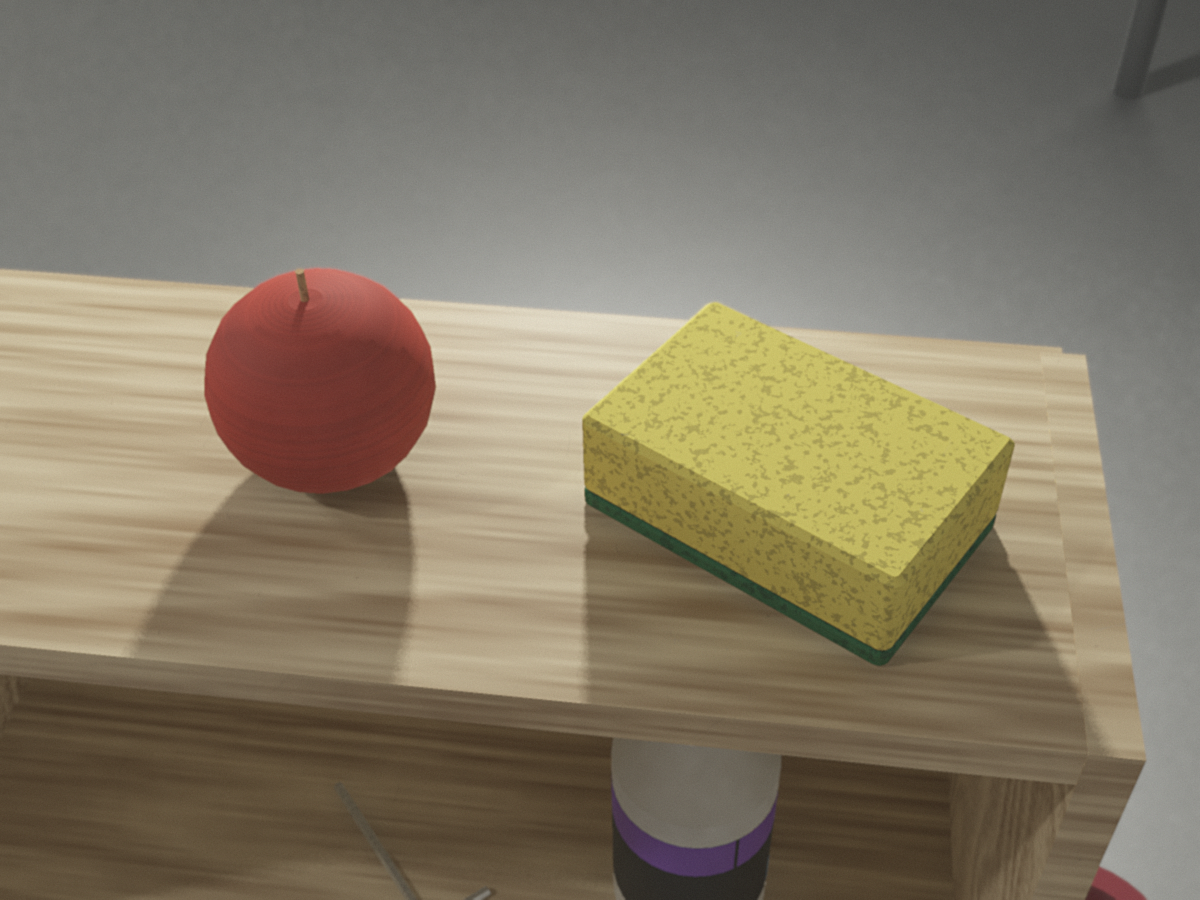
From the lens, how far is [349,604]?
0.422 meters

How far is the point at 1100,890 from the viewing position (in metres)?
0.796

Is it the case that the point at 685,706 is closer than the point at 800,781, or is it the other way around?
the point at 685,706

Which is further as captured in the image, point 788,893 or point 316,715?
point 316,715

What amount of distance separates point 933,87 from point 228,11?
720 millimetres

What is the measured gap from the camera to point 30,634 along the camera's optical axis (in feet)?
1.365

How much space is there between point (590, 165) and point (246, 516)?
924 mm

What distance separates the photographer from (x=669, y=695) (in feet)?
1.308

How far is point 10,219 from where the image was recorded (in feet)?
4.192

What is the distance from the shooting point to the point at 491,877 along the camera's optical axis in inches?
23.16

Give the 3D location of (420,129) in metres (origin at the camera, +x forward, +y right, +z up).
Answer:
(1.368, -0.166, 0.297)

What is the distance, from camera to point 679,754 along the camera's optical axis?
1.632 feet

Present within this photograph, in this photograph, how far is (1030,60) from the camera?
56.69 inches

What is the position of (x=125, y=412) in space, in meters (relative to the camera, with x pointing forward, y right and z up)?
(0.480, -0.154, 0.012)

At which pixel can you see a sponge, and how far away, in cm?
(796,477), 40.5 cm

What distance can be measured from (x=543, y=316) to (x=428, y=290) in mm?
705

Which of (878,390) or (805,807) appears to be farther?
(805,807)

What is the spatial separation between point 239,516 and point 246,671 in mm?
58
